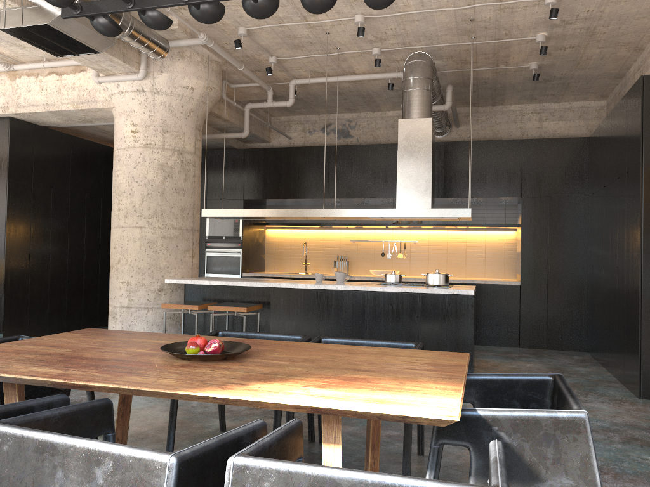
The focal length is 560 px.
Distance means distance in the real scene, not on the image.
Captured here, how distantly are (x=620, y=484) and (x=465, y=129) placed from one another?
7.04 m

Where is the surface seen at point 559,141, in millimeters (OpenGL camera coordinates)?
(3340, 1451, -8017)

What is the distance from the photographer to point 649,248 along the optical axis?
17.1 ft

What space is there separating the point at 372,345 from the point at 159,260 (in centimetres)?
390

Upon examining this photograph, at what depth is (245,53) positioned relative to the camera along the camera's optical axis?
7.10m

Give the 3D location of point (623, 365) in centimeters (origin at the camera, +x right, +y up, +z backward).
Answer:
(307, -126, -580)

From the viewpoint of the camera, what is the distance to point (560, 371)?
254 inches

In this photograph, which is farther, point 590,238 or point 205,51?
point 590,238

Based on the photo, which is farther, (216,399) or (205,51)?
(205,51)

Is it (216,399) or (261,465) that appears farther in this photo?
(216,399)

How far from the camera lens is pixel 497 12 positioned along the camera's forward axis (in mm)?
5759

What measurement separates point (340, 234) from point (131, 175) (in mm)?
4168

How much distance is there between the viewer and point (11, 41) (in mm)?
6491

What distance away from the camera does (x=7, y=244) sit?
24.4 ft

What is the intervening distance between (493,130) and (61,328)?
24.4 feet

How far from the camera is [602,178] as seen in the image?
22.8ft

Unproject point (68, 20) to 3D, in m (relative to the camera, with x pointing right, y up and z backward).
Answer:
(-2.05, 1.79, -4.51)

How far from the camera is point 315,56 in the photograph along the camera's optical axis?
23.0 ft

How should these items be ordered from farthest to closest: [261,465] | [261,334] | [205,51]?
[205,51] → [261,334] → [261,465]

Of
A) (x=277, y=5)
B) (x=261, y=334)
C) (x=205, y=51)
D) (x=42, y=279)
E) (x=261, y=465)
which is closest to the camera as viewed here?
(x=261, y=465)

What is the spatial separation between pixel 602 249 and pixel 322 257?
4.63 m

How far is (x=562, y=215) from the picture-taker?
26.2 feet

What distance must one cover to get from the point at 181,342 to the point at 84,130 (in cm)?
708
